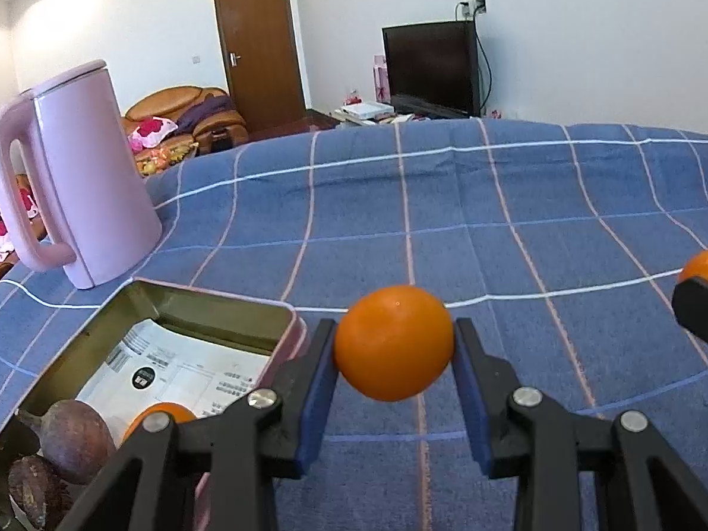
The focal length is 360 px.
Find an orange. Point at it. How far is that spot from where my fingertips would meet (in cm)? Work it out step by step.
Where the fingertips would meet: at (393, 331), depth ≈ 13.1 cm
Orange: at (393, 338), depth ≈ 9.9 cm
Forward = object depth - fingertip depth = 9.9 - 13.1 = -3.2 cm
Right of the fingertips ≈ 0.0 cm
Down from the fingertips ≈ -0.6 cm
Straight-line distance = √(forward² + right² + down²) = √((-3.2)² + 0.0² + (-0.6)²) = 3.3 cm
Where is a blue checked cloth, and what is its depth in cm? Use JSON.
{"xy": [558, 236], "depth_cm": 28.2}
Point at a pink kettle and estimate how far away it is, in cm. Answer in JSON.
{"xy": [100, 218], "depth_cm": 27.1}
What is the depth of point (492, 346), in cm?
19.5
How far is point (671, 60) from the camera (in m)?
0.768
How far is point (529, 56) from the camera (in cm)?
128.7
